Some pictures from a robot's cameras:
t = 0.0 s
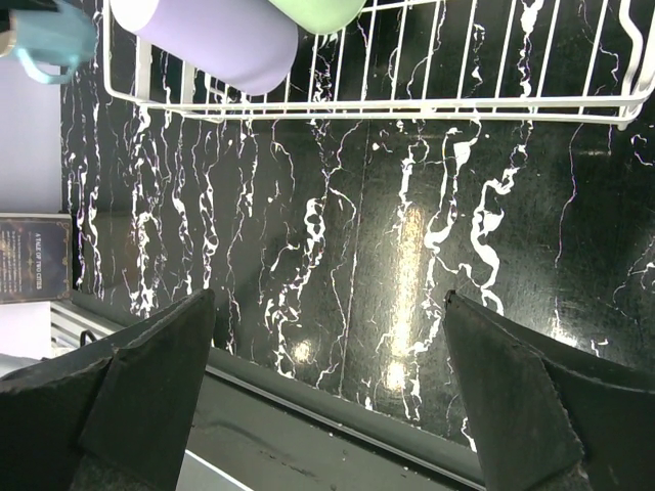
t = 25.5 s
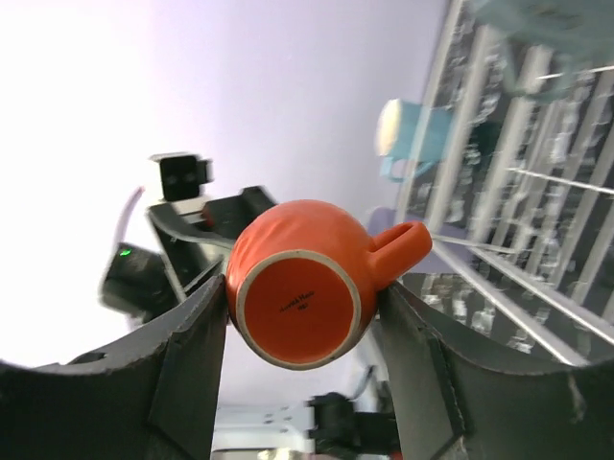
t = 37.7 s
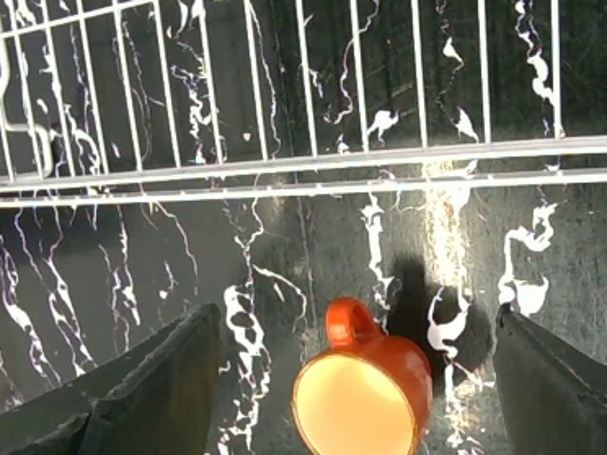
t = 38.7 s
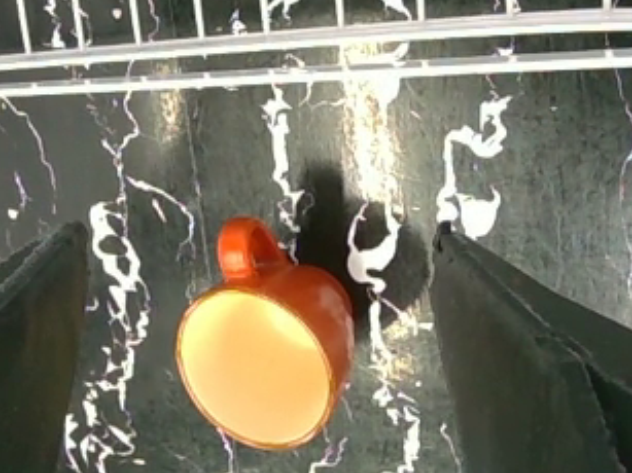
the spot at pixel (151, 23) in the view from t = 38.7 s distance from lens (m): 0.330
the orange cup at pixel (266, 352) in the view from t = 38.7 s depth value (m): 0.294
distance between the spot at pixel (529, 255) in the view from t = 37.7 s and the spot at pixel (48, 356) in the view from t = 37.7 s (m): 0.375
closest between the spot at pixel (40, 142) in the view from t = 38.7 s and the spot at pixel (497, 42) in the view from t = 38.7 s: spot at pixel (497, 42) in the view from t = 38.7 s
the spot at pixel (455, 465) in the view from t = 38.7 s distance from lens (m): 0.344
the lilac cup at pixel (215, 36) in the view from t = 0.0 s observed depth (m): 0.296
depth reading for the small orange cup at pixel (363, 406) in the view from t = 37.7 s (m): 0.287
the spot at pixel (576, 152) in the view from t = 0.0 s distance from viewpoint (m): 0.289
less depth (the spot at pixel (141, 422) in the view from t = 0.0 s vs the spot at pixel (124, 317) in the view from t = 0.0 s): spot at pixel (141, 422) in the view from t = 0.0 s
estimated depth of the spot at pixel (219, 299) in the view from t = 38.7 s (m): 0.294
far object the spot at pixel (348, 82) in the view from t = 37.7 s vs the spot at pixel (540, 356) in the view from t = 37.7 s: spot at pixel (348, 82) in the view from t = 37.7 s
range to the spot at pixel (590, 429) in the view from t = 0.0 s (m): 0.065
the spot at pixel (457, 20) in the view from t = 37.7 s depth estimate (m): 0.281
